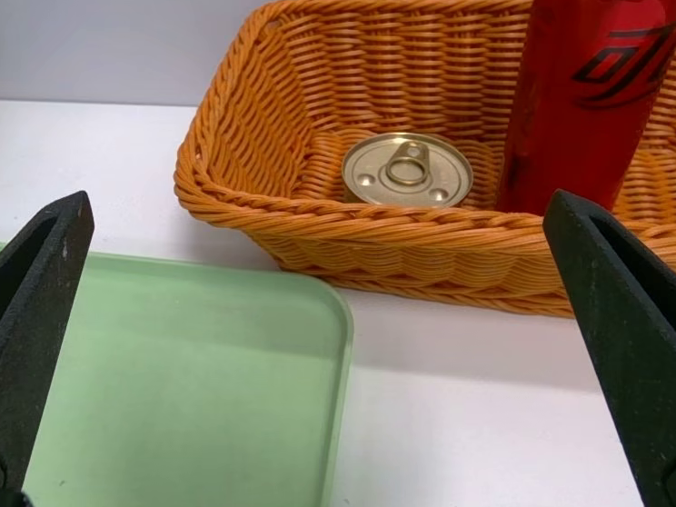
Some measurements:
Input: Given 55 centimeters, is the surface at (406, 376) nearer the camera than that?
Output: yes
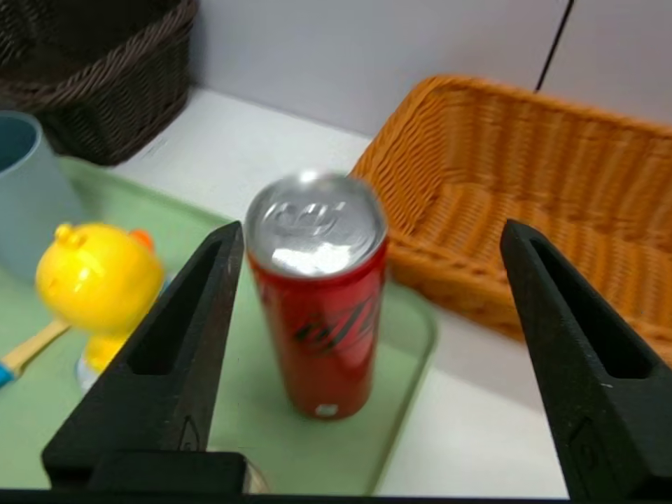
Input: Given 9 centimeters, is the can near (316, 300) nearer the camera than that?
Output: no
